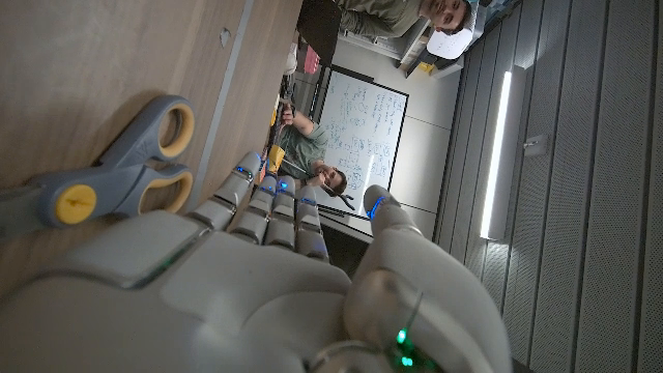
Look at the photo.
(1) How far is the point at (132, 124) from the point at (503, 247) in inches?
Solution: 80.3 inches
(2) How far is the point at (493, 274) from the point at (159, 149) in inches?
Solution: 81.5 inches
(3) How far is the point at (91, 168) from the point at (350, 110) in inches?
Solution: 77.0 inches
(4) From the camera, how far is the point at (59, 38) in inches?
Solution: 3.7 inches
(5) Please compare the point at (91, 168) and the point at (132, 124) and say which is nearer to the camera.
Solution: the point at (91, 168)
(6) Quick one: depth of the point at (503, 247) in inches?
Solution: 63.3 inches
